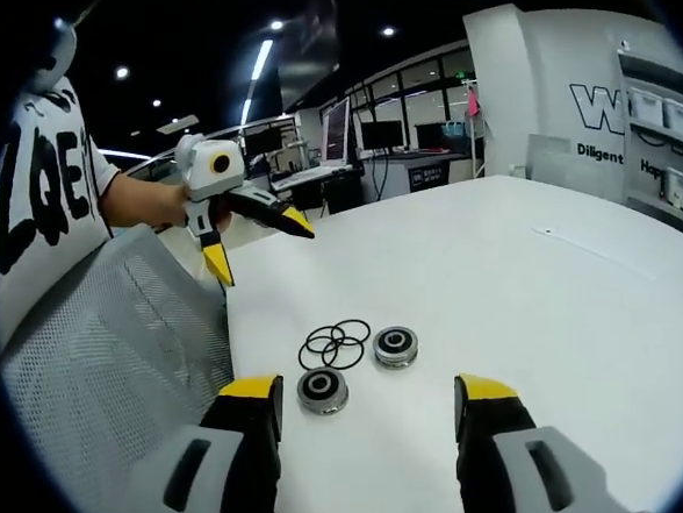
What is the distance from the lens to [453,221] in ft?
1.649

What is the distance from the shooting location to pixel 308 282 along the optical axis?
378mm

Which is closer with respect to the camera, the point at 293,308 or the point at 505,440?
the point at 505,440

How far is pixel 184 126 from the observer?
3.763m

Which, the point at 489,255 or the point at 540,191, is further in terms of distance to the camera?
the point at 540,191

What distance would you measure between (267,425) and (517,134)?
2.609 metres

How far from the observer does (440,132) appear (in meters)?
2.495

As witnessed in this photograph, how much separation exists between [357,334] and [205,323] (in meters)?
0.209

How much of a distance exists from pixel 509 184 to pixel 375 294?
2.753 ft

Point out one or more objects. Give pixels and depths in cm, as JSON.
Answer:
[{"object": "wheels", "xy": [323, 390], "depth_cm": 17.6}]

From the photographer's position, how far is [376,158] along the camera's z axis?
2307mm

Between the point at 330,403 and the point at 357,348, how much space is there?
0.077m

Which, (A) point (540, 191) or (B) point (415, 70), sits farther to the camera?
(B) point (415, 70)

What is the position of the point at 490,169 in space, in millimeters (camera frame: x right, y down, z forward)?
(1527, -922, 2096)

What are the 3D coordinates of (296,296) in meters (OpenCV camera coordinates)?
(-0.065, 0.057, 0.348)

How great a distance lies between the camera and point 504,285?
27.1cm

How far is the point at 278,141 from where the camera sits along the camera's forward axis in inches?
128.34

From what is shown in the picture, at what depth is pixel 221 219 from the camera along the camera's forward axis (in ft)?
1.008
